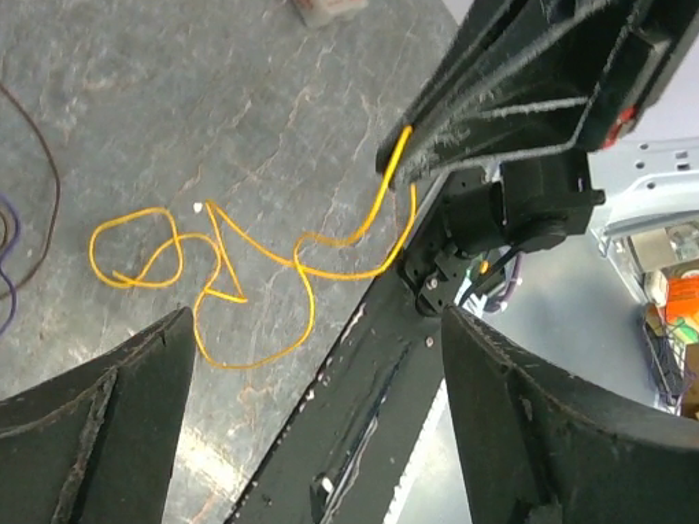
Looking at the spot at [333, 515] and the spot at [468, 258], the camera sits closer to the spot at [333, 515].
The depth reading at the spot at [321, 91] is 0.48 meters.
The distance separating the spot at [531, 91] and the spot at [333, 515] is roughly 0.32 meters.
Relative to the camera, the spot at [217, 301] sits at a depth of 0.37 meters.
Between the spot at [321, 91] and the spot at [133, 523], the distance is 0.43 meters.
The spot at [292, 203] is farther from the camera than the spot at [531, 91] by 0.23 meters.
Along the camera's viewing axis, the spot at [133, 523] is 0.10 meters out.
